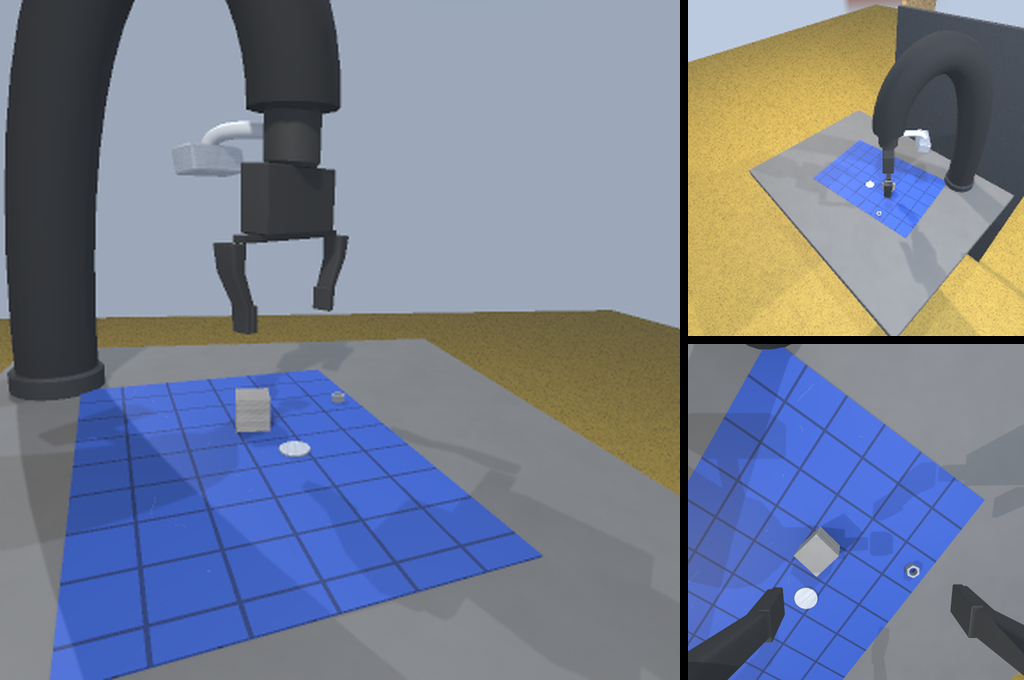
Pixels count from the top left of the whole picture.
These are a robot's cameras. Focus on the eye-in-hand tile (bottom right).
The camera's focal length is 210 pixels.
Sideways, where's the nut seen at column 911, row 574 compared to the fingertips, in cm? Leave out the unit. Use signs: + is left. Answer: -5.5
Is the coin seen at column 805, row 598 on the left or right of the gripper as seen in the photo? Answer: left
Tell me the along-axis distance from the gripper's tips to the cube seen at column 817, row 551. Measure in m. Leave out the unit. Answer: 0.062
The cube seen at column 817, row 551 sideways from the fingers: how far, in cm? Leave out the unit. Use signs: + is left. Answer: 4.2
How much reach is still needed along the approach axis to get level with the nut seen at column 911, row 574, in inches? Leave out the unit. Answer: 3.5
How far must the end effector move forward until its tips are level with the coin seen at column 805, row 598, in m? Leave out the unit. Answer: 0.088
